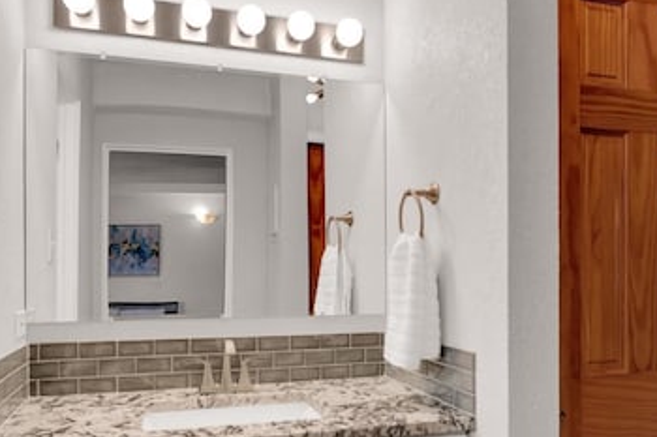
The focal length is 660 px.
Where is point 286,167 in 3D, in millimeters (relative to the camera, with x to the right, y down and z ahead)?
(-146, -174, 2345)

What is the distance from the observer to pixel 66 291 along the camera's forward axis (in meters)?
2.07

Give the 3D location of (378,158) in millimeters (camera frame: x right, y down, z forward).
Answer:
(180, -210, 2372)

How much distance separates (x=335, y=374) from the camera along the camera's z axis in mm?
2253

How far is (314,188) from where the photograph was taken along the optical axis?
2.36 metres

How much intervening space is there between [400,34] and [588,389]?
130 cm

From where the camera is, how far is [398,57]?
2.29 meters

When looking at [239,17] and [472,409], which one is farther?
[239,17]

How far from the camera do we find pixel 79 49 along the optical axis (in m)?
2.14

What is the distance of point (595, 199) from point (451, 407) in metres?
0.70

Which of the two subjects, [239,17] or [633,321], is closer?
[633,321]

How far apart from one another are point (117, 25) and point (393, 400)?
146 cm

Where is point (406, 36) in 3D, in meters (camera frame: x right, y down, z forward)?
(0.26, -0.60, 2.23)

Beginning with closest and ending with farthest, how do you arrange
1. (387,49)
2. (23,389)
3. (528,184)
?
(528,184) < (23,389) < (387,49)

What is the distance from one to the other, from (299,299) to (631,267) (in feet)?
3.51

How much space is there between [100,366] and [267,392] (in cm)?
52

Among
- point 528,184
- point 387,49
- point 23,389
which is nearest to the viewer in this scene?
point 528,184

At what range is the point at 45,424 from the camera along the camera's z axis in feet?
5.49

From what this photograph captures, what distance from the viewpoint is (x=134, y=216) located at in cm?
217

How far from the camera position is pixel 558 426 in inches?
63.1

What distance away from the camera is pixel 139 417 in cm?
177

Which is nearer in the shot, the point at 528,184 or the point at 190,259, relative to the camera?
the point at 528,184

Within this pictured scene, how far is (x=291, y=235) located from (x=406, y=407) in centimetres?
77
